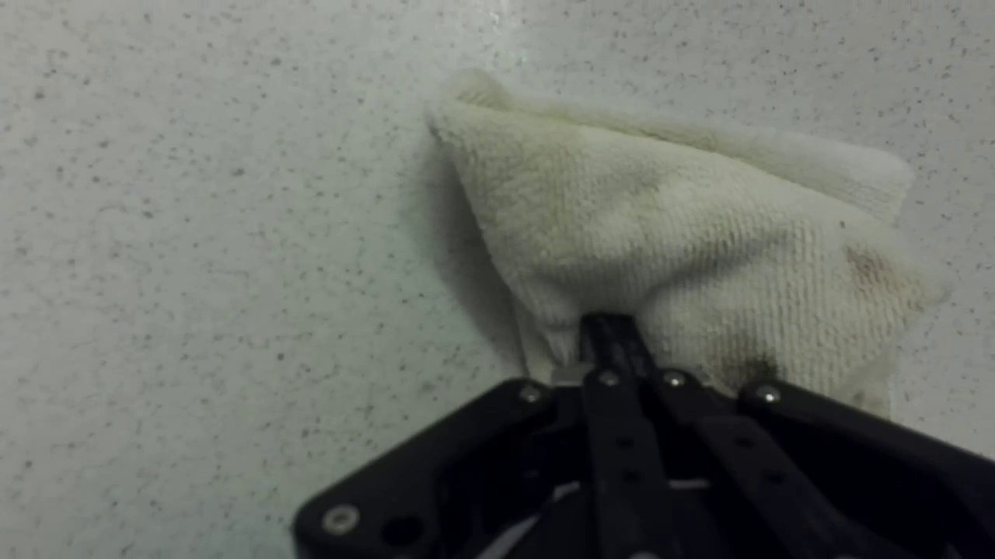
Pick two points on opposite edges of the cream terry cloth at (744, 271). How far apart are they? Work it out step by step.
Real size ~ 12.3 cm
Edges: (475, 217), (929, 308)
Size in the image = sqrt((929 - 475)**2 + (308 - 217)**2) = 463 px
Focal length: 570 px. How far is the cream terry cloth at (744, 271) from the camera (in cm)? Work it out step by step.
Depth = focal length * real size / size in the image = 570 * 12.3 / 463 = 15.1 cm
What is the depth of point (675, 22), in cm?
18.9
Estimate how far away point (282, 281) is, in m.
0.171
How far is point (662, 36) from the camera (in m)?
0.189
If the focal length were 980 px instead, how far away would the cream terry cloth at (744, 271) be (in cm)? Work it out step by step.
Depth = focal length * real size / size in the image = 980 * 12.3 / 463 = 26.0 cm
